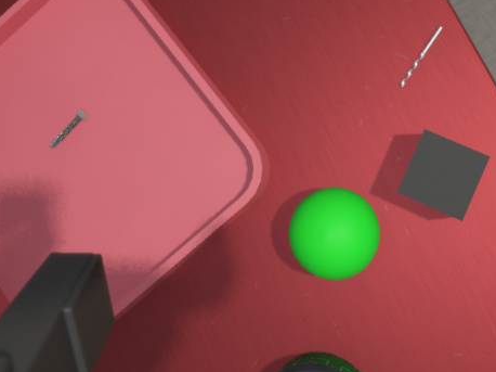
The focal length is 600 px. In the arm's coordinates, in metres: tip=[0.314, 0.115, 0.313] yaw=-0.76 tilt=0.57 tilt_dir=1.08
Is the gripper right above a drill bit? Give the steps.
Drill bit: at (422, 54)
Going straight down, the gripper lands at: (408, 206)
Error right in the image ≈ 0.011 m
Error up in the image ≈ 0.119 m
Image right, in the arm's axes = (cos(yaw), sin(yaw)) = (cos(-0.76), sin(-0.76)) = (0.725, -0.689)
Image up, in the arm's axes = (-sin(yaw), cos(yaw)) = (0.689, 0.725)
Move = error right * image right + error up * image up = 0.011 * (0.725, -0.689) + 0.119 * (0.689, 0.725) = (0.090, 0.079) m
Target = tip + move = (0.314, 0.115) + (0.090, 0.079) = (0.404, 0.194) m
Distance to move = sqrt(0.090^2 + 0.079^2) = 0.120 m
Lined up (within 0.02 m)? 0.120 >= 0.02, so no
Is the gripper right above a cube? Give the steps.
Cube: at (443, 175)
Going straight down, the gripper lands at: (408, 206)
Error right in the image ≈ 0.027 m
Error up in the image ≈ 0.024 m
Image right, in the arm's axes = (cos(yaw), sin(yaw)) = (cos(-0.76), sin(-0.76)) = (0.725, -0.689)
Image up, in the arm's axes = (-sin(yaw), cos(yaw)) = (0.689, 0.725)
Move = error right * image right + error up * image up = 0.027 * (0.725, -0.689) + 0.024 * (0.689, 0.725) = (0.036, -0.001) m
Target = tip + move = (0.314, 0.115) + (0.036, -0.001) = (0.350, 0.114) m
Distance to move = sqrt(0.036^2 + (-0.001)^2) = 0.036 m
Lined up (within 0.02 m)? 0.036 >= 0.02, so no
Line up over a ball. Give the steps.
Ball: at (334, 233)
Going straight down, the gripper lands at: (408, 206)
Error right in the image ≈ -0.048 m
Error up in the image ≈ -0.016 m
Image right, in the arm's axes = (cos(yaw), sin(yaw)) = (cos(-0.76), sin(-0.76)) = (0.725, -0.689)
Image up, in the arm's axes = (-sin(yaw), cos(yaw)) = (0.689, 0.725)
Move = error right * image right + error up * image up = -0.048 * (0.725, -0.689) + (-0.016) * (0.689, 0.725) = (-0.046, 0.021) m
Target = tip + move = (0.314, 0.115) + (-0.046, 0.021) = (0.268, 0.136) m
Distance to move = sqrt((-0.046)^2 + 0.021^2) = 0.051 m
Lined up already (within 0.02 m)? 0.051 >= 0.02, so no
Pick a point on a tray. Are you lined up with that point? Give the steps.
Tray: at (118, 161)
Going straight down, the gripper lands at: (408, 206)
Error right in the image ≈ -0.244 m
Error up in the image ≈ 0.034 m
Image right, in the arm's axes = (cos(yaw), sin(yaw)) = (cos(-0.76), sin(-0.76)) = (0.725, -0.689)
Image up, in the arm's axes = (-sin(yaw), cos(yaw)) = (0.689, 0.725)
Move = error right * image right + error up * image up = -0.244 * (0.725, -0.689) + 0.034 * (0.689, 0.725) = (-0.153, 0.193) m
Target = tip + move = (0.314, 0.115) + (-0.153, 0.193) = (0.161, 0.308) m
Distance to move = sqrt((-0.153)^2 + 0.193^2) = 0.246 m
Lined up (within 0.02 m)? 0.246 >= 0.02, so no
